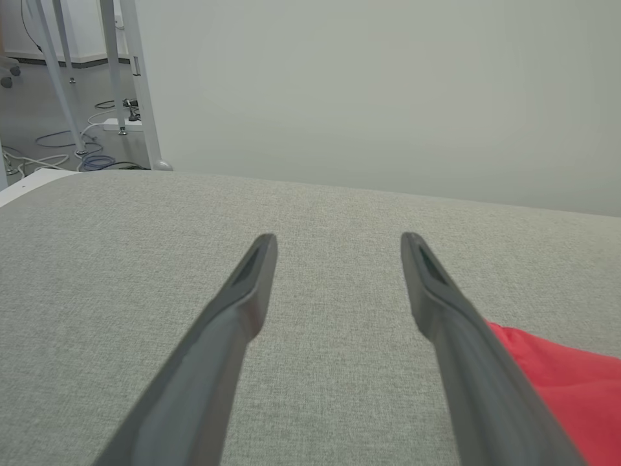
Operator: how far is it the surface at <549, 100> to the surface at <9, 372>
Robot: They're about 791 mm apart.
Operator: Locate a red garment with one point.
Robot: <592, 401>
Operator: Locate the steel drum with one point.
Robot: No steel drum in view, so I can't say.
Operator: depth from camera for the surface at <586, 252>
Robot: About 348 mm from the camera.
